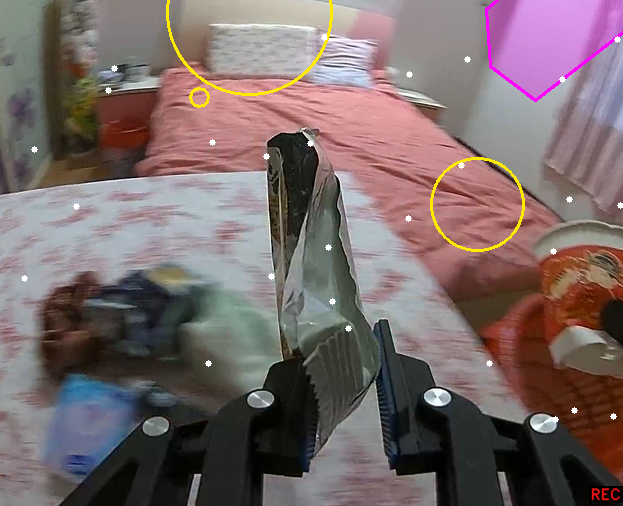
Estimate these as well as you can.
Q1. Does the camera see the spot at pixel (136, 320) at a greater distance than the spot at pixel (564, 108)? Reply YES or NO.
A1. NO

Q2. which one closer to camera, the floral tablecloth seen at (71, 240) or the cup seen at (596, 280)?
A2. cup

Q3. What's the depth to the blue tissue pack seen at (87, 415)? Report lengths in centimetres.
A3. 17

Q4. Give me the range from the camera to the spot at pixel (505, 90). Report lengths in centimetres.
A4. 250

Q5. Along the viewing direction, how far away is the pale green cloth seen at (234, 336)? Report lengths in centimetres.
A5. 21

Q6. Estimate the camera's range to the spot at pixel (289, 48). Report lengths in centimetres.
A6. 191

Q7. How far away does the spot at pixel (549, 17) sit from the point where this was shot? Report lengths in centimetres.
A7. 187

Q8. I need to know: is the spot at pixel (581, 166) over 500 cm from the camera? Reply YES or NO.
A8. NO

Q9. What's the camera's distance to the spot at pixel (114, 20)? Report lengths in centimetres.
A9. 159

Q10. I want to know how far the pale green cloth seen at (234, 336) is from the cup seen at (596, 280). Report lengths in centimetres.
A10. 22

